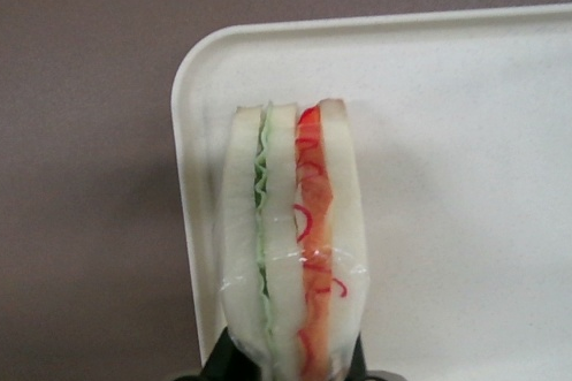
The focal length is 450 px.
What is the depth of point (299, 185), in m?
0.145
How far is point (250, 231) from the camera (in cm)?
14.0
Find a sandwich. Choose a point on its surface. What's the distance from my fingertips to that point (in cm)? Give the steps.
Where the fingertips would meet: pixel (293, 349), depth ≈ 16.3 cm
Sandwich: pixel (292, 258), depth ≈ 13.6 cm
Ahead = object depth - fingertip depth = 13.6 - 16.3 = -2.7 cm
Right of the fingertips ≈ 0.2 cm
Down from the fingertips ≈ -3.6 cm
Straight-line distance = √(ahead² + right² + down²) = √((-2.7)² + 0.2² + (-3.6)²) = 4.5 cm
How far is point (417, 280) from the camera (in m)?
0.216
